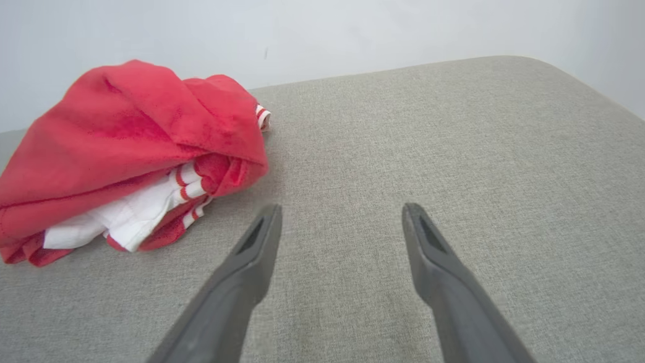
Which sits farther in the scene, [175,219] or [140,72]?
[175,219]

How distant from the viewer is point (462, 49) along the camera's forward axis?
21.66 inches

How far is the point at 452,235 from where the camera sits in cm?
19.3

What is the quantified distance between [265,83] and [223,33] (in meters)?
0.107

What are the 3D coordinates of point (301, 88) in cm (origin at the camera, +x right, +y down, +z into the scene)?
(-2.6, -11.9, 39.4)

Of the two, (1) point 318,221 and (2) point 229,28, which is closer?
(1) point 318,221

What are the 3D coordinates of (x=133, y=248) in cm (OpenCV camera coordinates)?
(-11.0, 3.9, 18.8)

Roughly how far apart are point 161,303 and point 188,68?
484 mm

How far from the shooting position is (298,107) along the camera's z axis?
0.344 metres

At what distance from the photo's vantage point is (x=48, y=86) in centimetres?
57.0

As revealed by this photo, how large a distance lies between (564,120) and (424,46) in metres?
0.336

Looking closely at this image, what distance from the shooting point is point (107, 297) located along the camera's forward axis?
0.196 m

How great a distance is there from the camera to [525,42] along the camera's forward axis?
21.39 inches

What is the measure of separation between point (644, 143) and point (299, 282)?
0.323 m

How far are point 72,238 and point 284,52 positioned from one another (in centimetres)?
44.2

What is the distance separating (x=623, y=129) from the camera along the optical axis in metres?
0.259

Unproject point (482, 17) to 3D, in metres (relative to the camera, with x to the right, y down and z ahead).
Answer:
(0.284, -0.294, 0.514)

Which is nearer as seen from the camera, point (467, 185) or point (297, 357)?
point (297, 357)

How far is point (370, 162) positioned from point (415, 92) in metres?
0.144

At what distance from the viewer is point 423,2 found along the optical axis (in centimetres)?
49.8

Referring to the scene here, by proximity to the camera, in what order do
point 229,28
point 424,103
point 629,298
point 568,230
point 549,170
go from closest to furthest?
point 629,298 < point 568,230 < point 549,170 < point 424,103 < point 229,28

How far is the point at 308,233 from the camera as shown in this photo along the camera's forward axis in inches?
8.22

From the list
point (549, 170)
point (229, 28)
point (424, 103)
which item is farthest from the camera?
point (229, 28)
